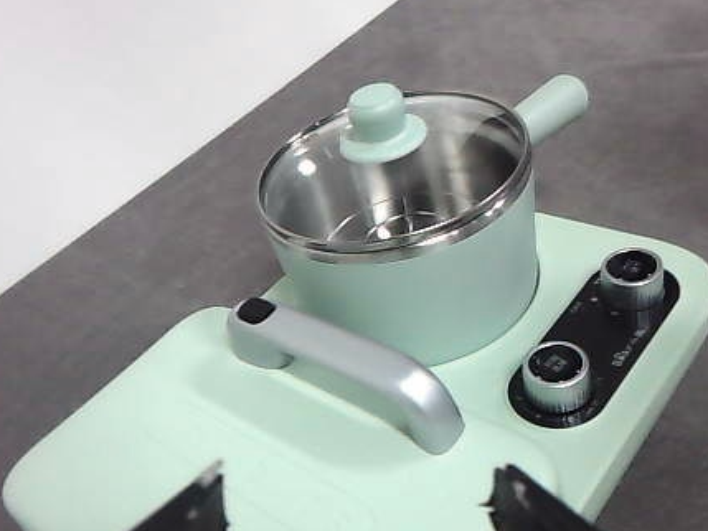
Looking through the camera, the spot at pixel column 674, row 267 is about 43.4 centimeters away.
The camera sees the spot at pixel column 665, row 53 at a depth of 74.1 centimeters.
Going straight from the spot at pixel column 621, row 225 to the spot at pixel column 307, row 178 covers 24.4 centimeters.
